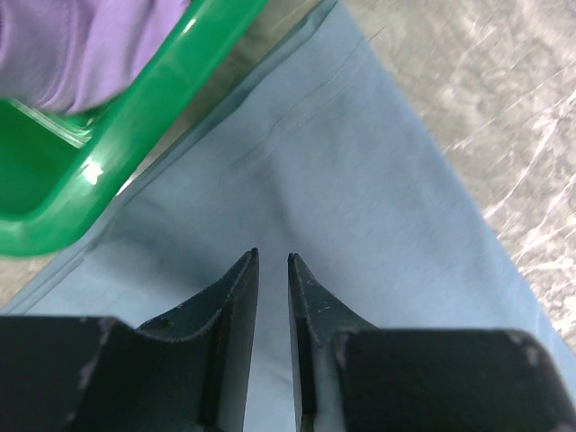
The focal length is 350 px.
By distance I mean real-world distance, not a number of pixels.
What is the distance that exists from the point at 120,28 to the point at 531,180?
20.5cm

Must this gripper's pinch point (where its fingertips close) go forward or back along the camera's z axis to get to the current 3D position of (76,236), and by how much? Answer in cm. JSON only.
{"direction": "back", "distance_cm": 6.4}

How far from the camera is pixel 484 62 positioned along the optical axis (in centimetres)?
15.9

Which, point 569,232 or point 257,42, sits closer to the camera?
point 257,42

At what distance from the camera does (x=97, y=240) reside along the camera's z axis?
14.8 centimetres

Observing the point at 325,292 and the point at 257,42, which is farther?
the point at 257,42

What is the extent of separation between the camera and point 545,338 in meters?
0.241

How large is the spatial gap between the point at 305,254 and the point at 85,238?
3.86 inches

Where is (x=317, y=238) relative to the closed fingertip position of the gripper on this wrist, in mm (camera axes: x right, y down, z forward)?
(21, -8, 22)

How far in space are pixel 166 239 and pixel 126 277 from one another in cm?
2.5

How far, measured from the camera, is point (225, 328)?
0.074m

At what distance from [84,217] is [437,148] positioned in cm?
15.2

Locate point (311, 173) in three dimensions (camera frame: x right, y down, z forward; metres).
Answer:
(0.011, -0.020, 0.159)

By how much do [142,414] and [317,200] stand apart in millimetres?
131

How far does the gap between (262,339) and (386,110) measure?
0.425 ft

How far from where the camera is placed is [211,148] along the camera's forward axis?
0.145m

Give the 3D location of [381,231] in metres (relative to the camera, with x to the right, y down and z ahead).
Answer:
(0.048, 0.007, 0.178)

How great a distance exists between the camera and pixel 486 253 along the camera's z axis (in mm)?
200

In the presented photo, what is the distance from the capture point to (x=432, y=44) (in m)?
0.150

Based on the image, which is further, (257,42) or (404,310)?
(404,310)

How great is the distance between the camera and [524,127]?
17.6 centimetres

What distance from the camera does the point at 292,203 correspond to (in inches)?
6.39

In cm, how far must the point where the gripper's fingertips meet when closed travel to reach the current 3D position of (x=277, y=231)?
2.0

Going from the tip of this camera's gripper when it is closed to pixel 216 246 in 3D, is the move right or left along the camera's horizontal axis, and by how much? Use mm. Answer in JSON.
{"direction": "left", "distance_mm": 26}

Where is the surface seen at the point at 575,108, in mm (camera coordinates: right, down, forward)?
(148, -56, 178)

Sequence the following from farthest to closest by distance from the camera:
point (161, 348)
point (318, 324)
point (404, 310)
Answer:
point (404, 310)
point (318, 324)
point (161, 348)

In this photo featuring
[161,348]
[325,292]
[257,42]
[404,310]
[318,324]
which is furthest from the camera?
[404,310]
